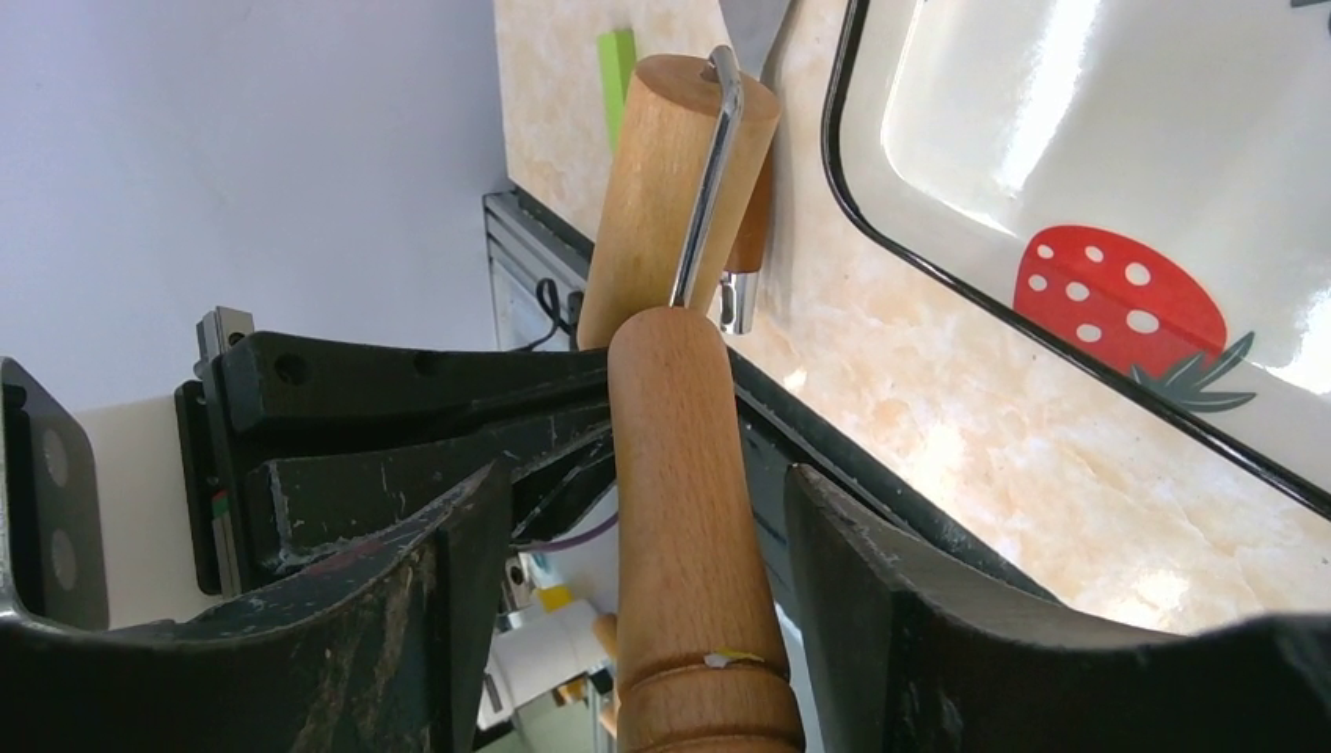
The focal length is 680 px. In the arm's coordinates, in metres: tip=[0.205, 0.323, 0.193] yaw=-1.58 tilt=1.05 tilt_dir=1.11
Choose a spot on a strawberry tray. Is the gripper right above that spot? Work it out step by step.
Strawberry tray: pixel (1074, 149)
Spot straight below the gripper: (1073, 320)
Offset right in the image ≈ -0.016 m
Offset up in the image ≈ 0.054 m
Image right, in the arm's axes = (cos(yaw), sin(yaw)) = (cos(-1.58), sin(-1.58)) = (-0.009, -1.000)
Image up, in the arm's axes = (-sin(yaw), cos(yaw)) = (1.000, -0.009)
Move = offset right · image right + offset up · image up = -0.016 · (-0.009, -1.000) + 0.054 · (1.000, -0.009) = (0.054, 0.016) m
New position = tip + move = (0.205, 0.323) + (0.054, 0.016) = (0.259, 0.339) m
Distance to move = √(0.054² + 0.016²) = 0.056 m
Lined up (within 0.02 m)? 0.056 ≥ 0.02, so no
